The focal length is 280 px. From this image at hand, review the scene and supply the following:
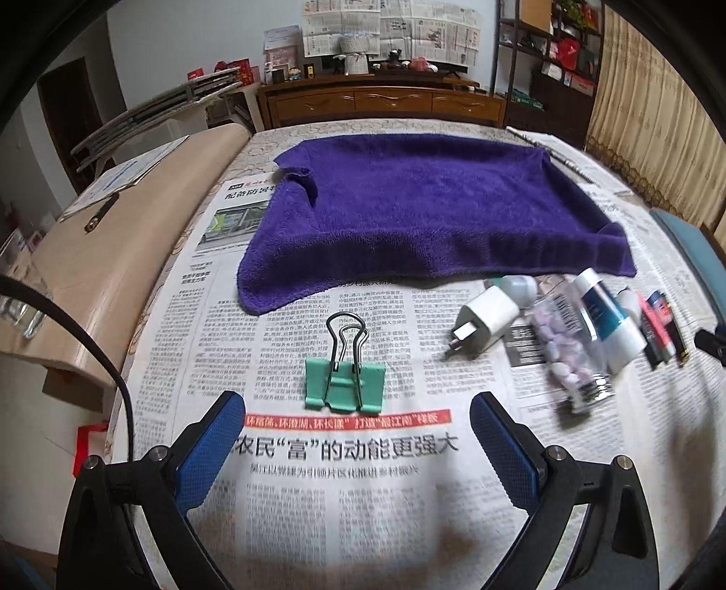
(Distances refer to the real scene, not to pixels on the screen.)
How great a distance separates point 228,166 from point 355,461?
43.5 centimetres

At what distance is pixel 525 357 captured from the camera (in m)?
0.15

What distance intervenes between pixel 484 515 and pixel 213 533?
0.14 meters

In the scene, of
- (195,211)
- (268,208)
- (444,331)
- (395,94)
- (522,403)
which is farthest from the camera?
(395,94)

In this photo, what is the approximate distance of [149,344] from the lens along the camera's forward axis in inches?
6.80

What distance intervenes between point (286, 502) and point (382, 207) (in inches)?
9.43

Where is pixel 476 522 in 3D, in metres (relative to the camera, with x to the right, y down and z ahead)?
(0.059, 0.104, 0.103)

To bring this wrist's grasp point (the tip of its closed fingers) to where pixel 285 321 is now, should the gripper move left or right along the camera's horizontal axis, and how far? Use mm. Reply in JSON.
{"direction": "left", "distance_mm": 48}

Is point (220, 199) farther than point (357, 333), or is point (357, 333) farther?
point (220, 199)

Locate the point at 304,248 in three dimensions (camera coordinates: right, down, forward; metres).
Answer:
(-0.035, -0.043, 0.173)

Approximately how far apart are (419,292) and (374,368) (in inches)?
2.95

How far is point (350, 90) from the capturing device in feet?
4.79

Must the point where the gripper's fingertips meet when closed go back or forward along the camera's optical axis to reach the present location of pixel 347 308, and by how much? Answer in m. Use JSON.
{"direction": "forward", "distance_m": 0.052}

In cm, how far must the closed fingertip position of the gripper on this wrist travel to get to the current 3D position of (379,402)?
1.7

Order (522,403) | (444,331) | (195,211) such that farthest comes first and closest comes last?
(195,211)
(444,331)
(522,403)

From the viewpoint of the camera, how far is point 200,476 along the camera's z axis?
0.07 m

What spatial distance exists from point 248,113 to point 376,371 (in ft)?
6.87

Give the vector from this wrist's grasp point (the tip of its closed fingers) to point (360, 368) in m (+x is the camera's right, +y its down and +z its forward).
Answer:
(0.001, -0.009, 0.006)

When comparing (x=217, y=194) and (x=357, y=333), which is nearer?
(x=357, y=333)

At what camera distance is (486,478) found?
0.12 metres

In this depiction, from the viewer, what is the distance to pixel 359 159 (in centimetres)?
29.8

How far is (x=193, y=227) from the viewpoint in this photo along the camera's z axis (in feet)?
0.85

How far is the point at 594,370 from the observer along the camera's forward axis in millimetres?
118

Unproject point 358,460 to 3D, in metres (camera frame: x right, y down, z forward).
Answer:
(0.000, 0.073, 0.128)

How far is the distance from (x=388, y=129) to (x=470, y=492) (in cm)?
50.6

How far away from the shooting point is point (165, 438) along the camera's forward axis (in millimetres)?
132

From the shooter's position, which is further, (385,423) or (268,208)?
(268,208)
